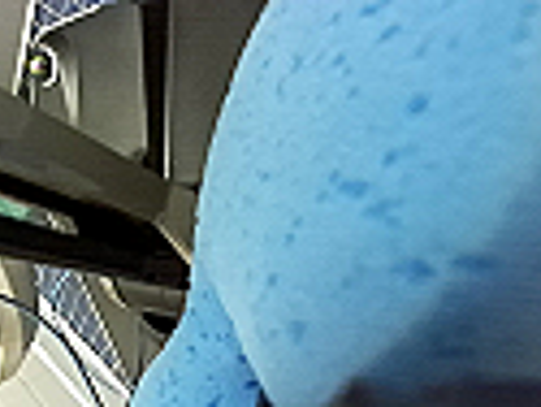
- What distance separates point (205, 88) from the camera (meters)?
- Somewhere near 0.465 meters.
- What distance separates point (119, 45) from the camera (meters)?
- Somewhere near 0.470 meters.
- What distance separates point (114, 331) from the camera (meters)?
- Somewhere near 0.530 meters.
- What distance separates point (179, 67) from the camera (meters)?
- Somewhere near 0.477 meters.
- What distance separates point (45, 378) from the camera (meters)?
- Somewhere near 1.038 meters.
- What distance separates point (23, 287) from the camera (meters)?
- Somewhere near 0.555 meters.
